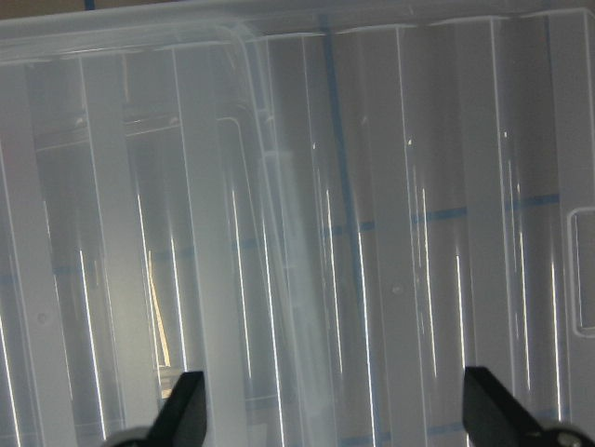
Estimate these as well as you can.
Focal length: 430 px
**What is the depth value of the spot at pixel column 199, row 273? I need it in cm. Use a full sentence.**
From the lens, the spot at pixel column 199, row 273 is about 46.6 centimetres away.

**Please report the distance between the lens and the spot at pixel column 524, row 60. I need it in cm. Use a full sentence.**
In this image, the depth of the spot at pixel column 524, row 60 is roughly 45.4 centimetres.

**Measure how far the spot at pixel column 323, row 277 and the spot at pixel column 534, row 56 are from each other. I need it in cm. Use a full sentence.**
The real-world distance between the spot at pixel column 323, row 277 and the spot at pixel column 534, row 56 is approximately 32.3 centimetres.

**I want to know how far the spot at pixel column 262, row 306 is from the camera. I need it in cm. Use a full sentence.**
Relative to the camera, the spot at pixel column 262, row 306 sits at a depth of 46.9 centimetres.

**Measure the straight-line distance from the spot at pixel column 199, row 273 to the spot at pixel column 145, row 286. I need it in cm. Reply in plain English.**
Straight-line distance, the spot at pixel column 199, row 273 to the spot at pixel column 145, row 286: 6.0 centimetres.

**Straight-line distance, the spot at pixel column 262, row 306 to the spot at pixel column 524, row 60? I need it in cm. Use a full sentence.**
The spot at pixel column 524, row 60 lies at a distance from the spot at pixel column 262, row 306 of about 38.2 centimetres.

